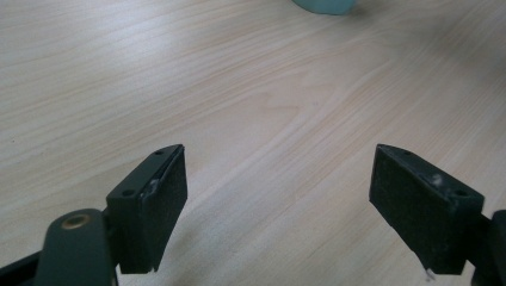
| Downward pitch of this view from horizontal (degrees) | 57 |
